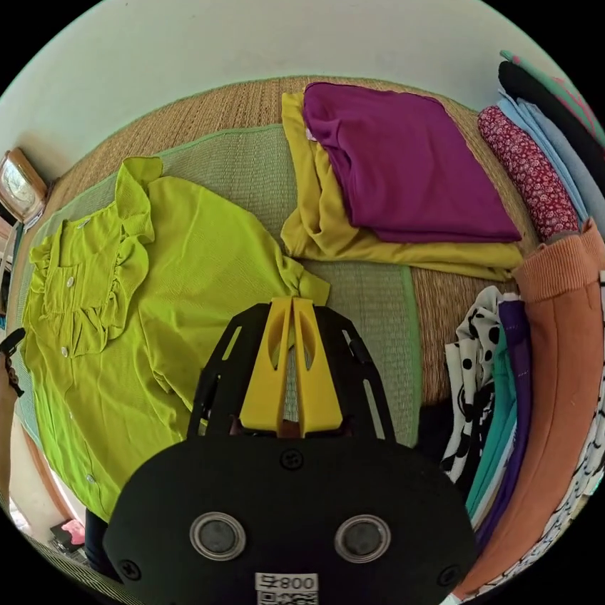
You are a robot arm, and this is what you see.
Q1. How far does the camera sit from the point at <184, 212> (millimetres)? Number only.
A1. 219

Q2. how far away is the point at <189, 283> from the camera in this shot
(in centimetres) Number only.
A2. 20.1

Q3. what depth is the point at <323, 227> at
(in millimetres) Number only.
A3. 172

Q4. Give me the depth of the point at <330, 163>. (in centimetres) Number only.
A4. 19.5

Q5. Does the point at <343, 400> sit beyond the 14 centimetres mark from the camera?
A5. no

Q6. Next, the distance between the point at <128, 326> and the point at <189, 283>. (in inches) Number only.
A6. 4.3

